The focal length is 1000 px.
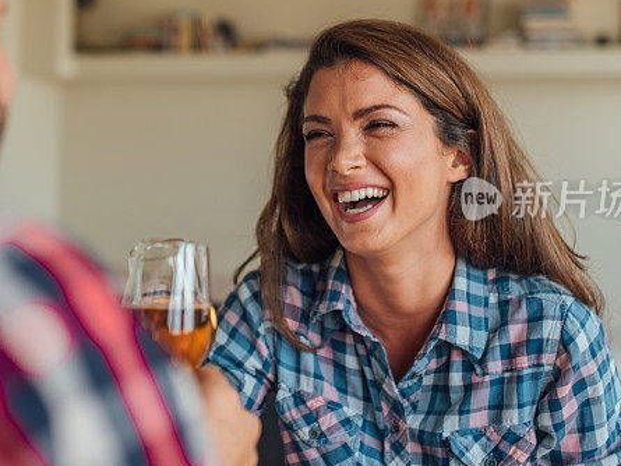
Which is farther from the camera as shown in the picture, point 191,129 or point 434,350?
point 191,129

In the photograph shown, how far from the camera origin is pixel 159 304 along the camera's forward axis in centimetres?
102

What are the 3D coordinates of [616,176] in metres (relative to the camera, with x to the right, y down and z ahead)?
(1.42, -0.27, 4.86)

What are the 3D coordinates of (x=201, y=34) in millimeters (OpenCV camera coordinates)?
(-587, -1076, 5368)

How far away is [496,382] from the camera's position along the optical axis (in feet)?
4.82

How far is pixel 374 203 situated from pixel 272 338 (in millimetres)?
270

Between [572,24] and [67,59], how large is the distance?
265 cm

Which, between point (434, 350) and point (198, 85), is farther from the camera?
point (198, 85)

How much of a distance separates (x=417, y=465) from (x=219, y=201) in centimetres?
412

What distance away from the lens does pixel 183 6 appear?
556 cm

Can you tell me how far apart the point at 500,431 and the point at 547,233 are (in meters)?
0.33

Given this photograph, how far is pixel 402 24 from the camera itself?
163cm

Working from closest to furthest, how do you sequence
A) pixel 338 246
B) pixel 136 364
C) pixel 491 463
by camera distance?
pixel 136 364 → pixel 491 463 → pixel 338 246

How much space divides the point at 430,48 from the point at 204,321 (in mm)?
748

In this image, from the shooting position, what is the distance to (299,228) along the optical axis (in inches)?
68.8

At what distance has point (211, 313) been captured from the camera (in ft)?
3.58

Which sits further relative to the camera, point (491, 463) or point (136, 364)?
point (491, 463)

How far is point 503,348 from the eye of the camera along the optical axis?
147 cm

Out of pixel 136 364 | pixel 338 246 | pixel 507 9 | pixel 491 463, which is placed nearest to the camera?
pixel 136 364

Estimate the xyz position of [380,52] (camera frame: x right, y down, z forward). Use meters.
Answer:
(0.11, -0.28, 1.57)

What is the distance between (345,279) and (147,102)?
4.22 meters

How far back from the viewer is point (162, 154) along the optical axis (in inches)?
221

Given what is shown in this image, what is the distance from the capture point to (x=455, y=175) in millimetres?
1667
